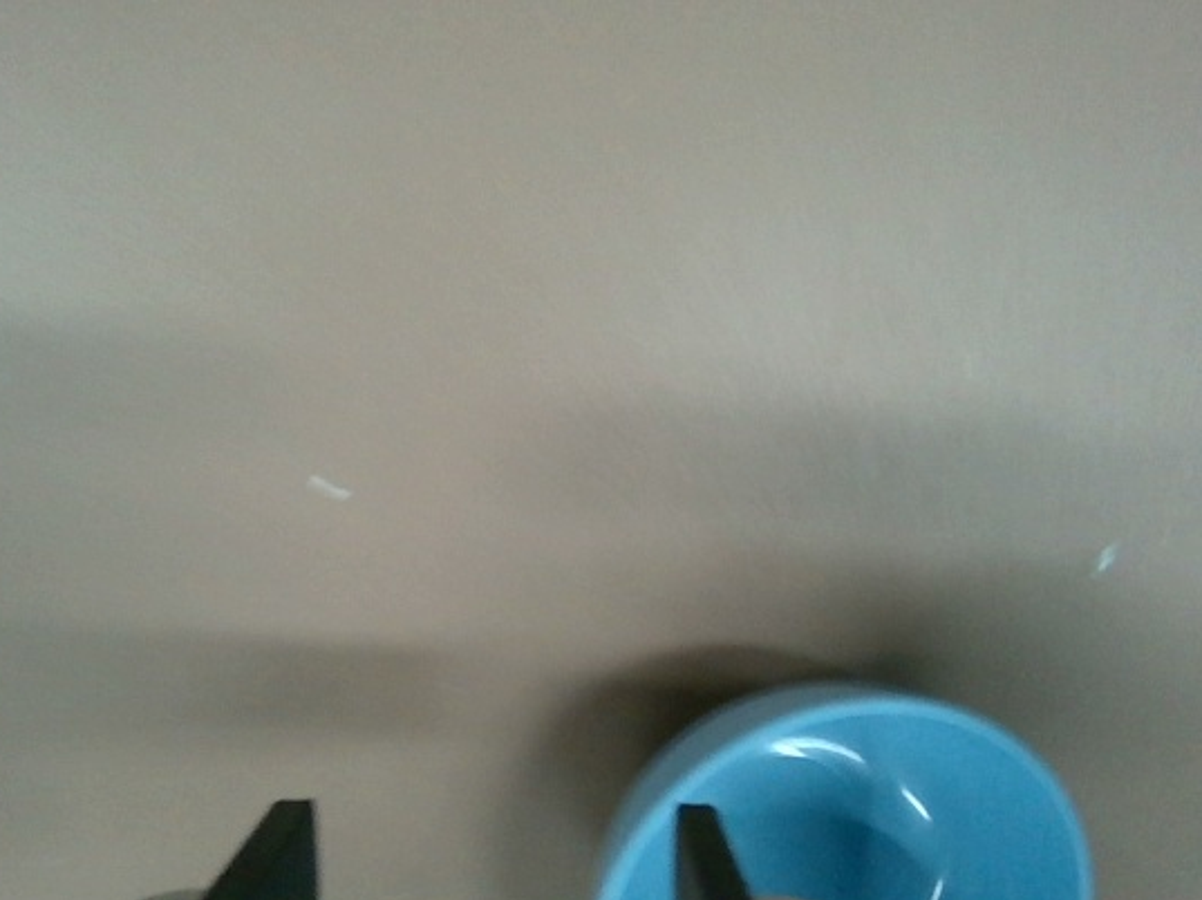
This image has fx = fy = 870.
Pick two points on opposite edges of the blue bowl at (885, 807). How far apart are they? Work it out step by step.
Physical span ≈ 11.7 cm
Opposite edges: (599, 898), (1078, 819)
Span in the image = √((1078 - 599)² + (898 - 819)²) = 485 px
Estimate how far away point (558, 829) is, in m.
0.256
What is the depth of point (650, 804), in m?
0.199
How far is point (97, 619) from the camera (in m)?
0.229
